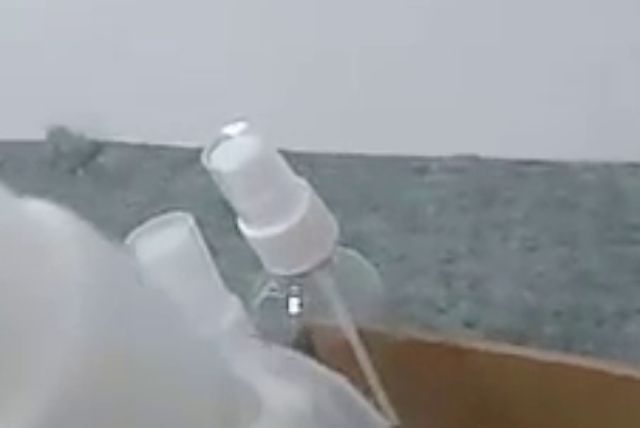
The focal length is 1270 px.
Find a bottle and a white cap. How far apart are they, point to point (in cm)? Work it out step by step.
Bottle: at (315, 290), depth ~ 35.2 cm
White cap: at (290, 228), depth ~ 33.3 cm
Offset across the image ~ 1.9 cm
Depth offset = 35.2 - 33.3 = 1.9 cm
Straight-line distance = sqrt(offset across the image**2 + depth offset**2) = sqrt(1.9**2 + 1.9**2) = 2.7 cm
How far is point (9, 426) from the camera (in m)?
0.09
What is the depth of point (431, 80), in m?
0.55
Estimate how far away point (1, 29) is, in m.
0.65
